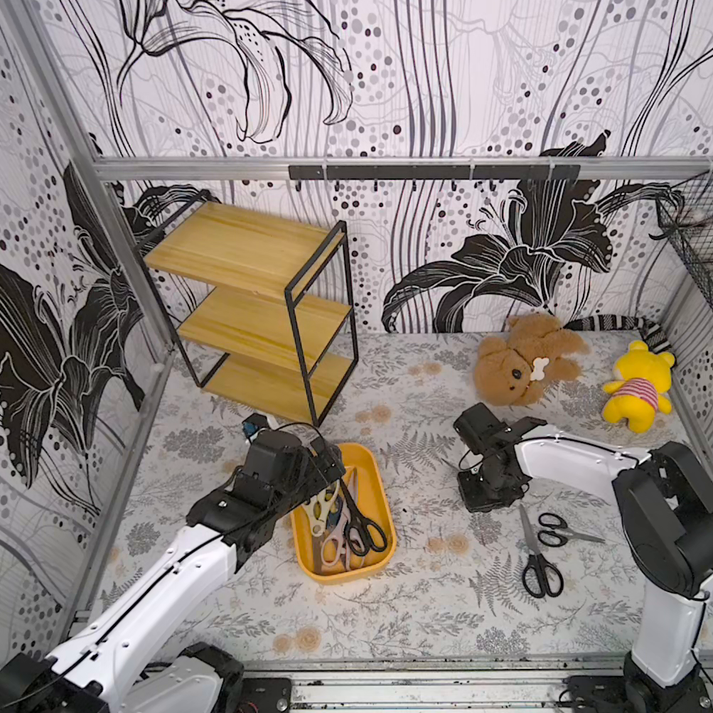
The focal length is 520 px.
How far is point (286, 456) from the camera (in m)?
0.63
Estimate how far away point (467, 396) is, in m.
1.13
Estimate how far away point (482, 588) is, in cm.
86.3
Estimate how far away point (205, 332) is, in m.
0.99
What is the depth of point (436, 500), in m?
0.97
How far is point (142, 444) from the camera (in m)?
1.08
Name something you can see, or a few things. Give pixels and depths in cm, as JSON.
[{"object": "yellow plush bear", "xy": [645, 377], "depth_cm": 106.3}, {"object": "black scissors", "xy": [540, 576], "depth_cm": 87.3}, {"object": "wooden three-tier shelf", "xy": [252, 296], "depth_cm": 81.7}, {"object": "brown teddy bear", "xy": [513, 370], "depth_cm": 103.5}]
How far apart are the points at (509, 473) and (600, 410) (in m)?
0.46
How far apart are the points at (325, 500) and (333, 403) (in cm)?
23.7
